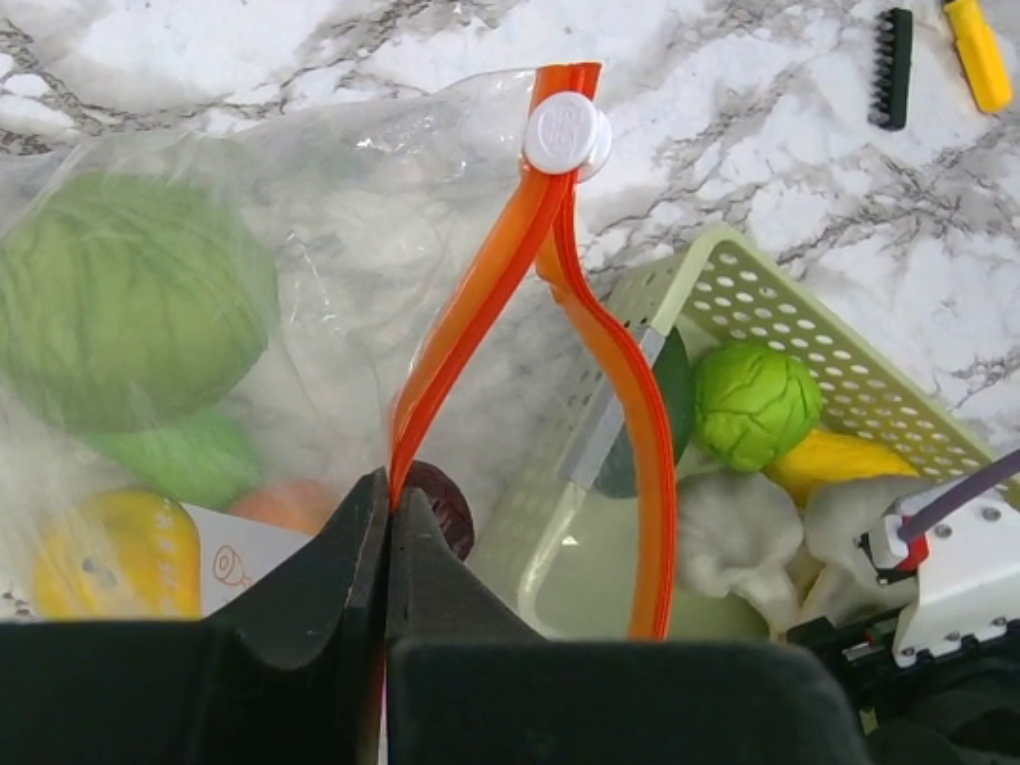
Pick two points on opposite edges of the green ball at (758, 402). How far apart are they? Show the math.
Actual size: about 6.5 cm
Edge pixels: (758, 347), (758, 468)
Size in pixels = 468 - 347 = 121 px
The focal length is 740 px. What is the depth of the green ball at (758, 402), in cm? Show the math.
Distance = focal length * actual size / size in pixels = 740 * 6.5 / 121 = 39.8 cm
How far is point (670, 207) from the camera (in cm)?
43.5
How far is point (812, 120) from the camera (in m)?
0.47
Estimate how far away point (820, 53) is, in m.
0.47
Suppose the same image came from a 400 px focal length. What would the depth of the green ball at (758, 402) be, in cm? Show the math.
Distance = focal length * actual size / size in pixels = 400 * 6.5 / 121 = 21.5 cm
